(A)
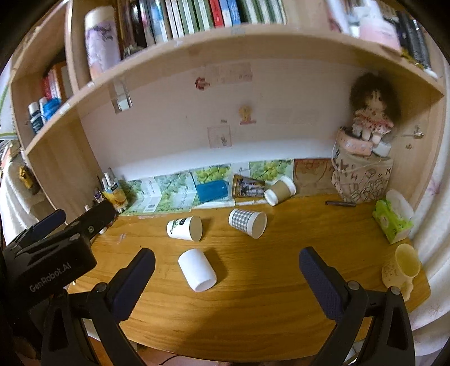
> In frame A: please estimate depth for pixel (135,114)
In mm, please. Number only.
472
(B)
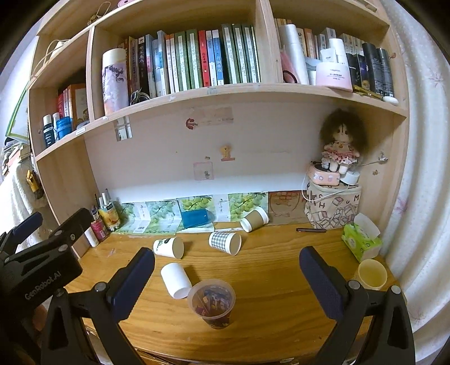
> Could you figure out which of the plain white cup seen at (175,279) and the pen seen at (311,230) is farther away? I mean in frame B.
pen
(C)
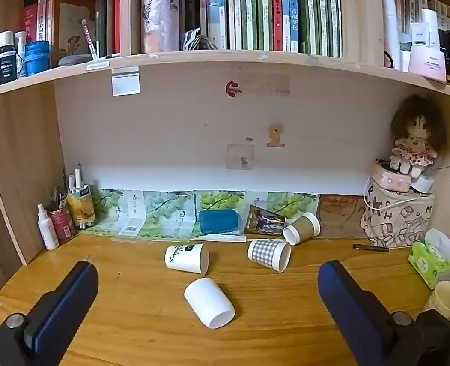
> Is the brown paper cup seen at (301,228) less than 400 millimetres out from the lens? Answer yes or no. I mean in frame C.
No
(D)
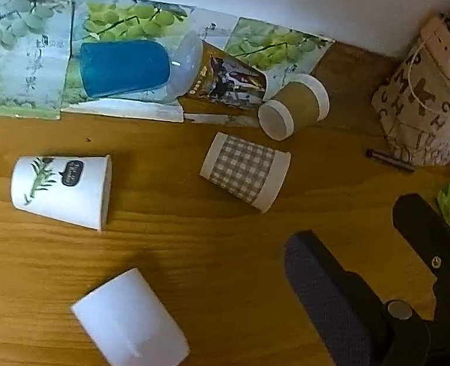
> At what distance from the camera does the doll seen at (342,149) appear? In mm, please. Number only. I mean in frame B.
466
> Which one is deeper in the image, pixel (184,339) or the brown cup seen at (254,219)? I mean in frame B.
brown cup seen at (254,219)
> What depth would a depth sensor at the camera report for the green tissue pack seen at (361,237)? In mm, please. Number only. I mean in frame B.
401
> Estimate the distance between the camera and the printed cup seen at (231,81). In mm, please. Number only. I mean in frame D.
423
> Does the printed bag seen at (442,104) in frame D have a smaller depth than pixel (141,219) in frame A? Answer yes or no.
Yes
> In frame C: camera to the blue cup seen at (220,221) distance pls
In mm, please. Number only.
716
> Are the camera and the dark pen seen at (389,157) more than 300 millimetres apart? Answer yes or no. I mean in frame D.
Yes
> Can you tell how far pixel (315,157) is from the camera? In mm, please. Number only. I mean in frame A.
532
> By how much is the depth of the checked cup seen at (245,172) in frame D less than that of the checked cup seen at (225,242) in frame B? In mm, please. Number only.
126
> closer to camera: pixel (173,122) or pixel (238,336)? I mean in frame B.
pixel (238,336)
